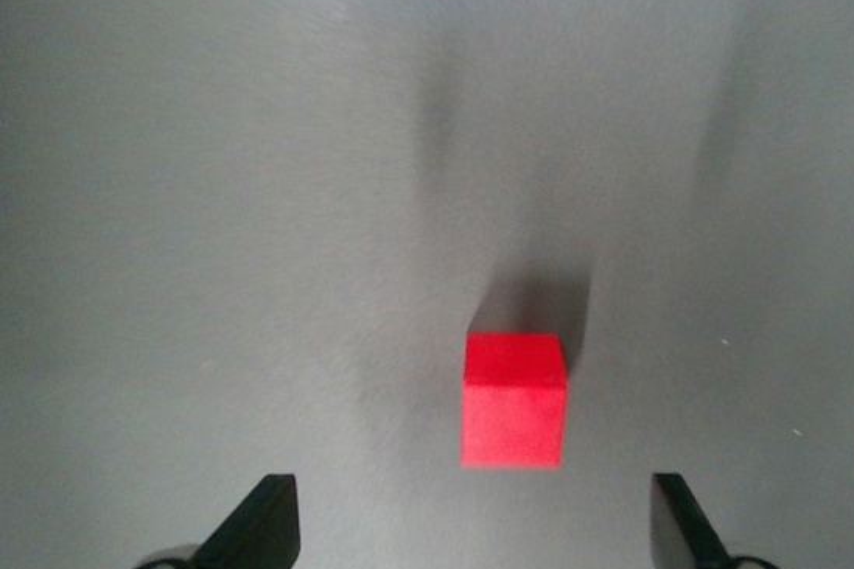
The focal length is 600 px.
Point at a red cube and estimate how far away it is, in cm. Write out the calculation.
Pixel: (514, 373)
Opposite edges: (512, 466), (516, 332)
Apparent size = √((516 − 512)² + (466 − 332)²) = 134 px
Actual size ≈ 4.9 cm
Depth = focal length × actual size ÷ apparent size = 600 × 4.9 ÷ 134 = 21.9 cm
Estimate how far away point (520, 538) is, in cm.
27.7
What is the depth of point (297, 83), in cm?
19.5
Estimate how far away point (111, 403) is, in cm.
24.3
